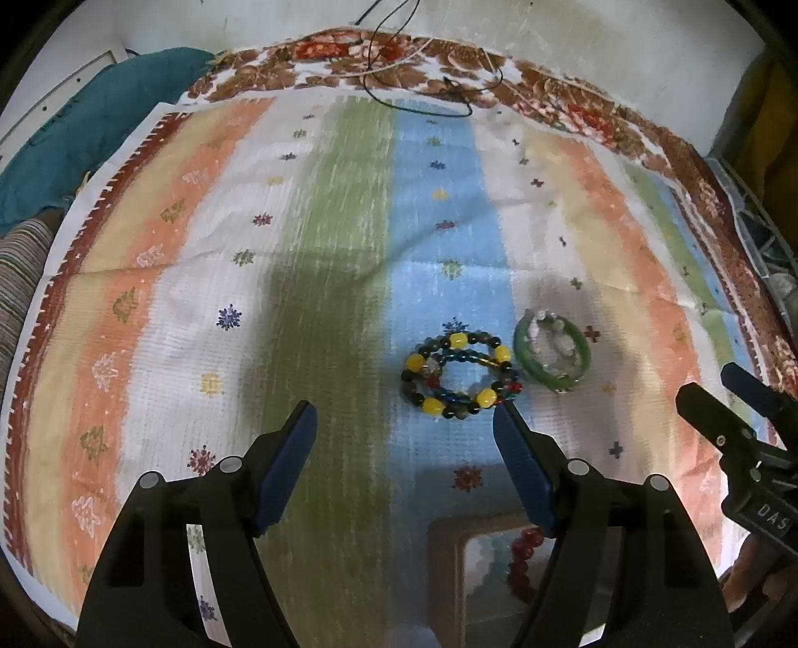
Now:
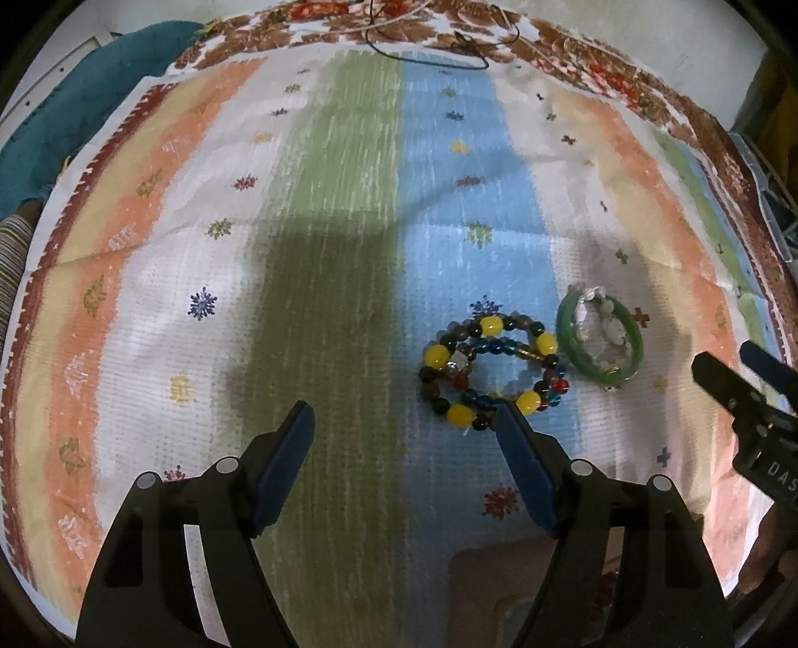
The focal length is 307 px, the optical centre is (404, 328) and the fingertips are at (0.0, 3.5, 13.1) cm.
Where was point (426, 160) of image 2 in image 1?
[411, 206]
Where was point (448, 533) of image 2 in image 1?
[425, 503]
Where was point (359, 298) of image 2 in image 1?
[356, 318]
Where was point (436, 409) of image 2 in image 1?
[414, 402]
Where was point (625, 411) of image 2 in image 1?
[575, 410]
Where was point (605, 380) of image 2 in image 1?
[555, 383]
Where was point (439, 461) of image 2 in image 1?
[416, 442]
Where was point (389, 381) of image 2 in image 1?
[378, 380]
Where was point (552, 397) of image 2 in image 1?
[507, 395]
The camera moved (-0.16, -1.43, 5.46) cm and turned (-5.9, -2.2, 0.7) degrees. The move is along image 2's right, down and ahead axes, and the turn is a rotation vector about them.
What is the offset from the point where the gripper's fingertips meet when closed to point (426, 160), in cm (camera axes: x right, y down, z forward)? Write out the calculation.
Same point in image 1: (411, 206)
Lens distortion: too large to triangulate
Estimated depth ≈ 23.3 cm
Right of the camera ≈ 1.9 cm
Down from the camera ≈ -14.3 cm
Offset = (right, down, depth) - fingertips = (1.9, -14.3, 23.3) - (0.0, 3.5, 13.1) = (1.9, -17.8, 10.2) cm
Between the fingers? no
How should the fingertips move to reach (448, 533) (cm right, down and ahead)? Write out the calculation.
Same point in image 1: (425, 503)
Lens distortion: too large to triangulate
Estimated depth ≈ 13.7 cm
Right of the camera ≈ 2.3 cm
Down from the camera ≈ 11.0 cm
Offset = (right, down, depth) - fingertips = (2.3, 11.0, 13.7) - (0.0, 3.5, 13.1) = (2.3, 7.5, 0.6) cm
Between the fingers? no
